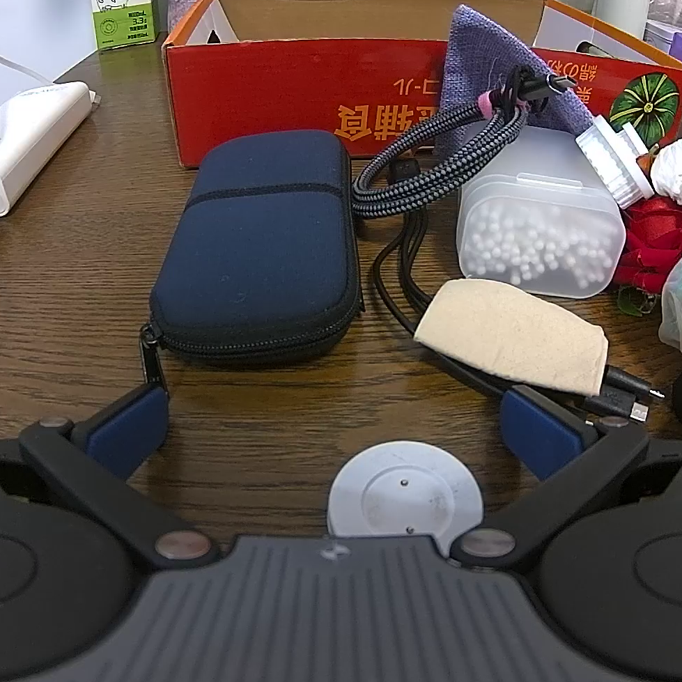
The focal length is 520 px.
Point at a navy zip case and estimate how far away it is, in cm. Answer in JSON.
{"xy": [258, 245], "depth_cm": 18.0}
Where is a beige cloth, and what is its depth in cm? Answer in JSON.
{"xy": [516, 339], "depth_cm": 15.8}
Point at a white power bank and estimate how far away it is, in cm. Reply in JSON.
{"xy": [8, 155], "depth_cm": 24.2}
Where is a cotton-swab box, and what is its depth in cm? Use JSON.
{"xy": [540, 231], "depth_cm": 18.3}
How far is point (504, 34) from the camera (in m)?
0.209
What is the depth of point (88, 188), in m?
0.266
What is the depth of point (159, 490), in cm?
13.2
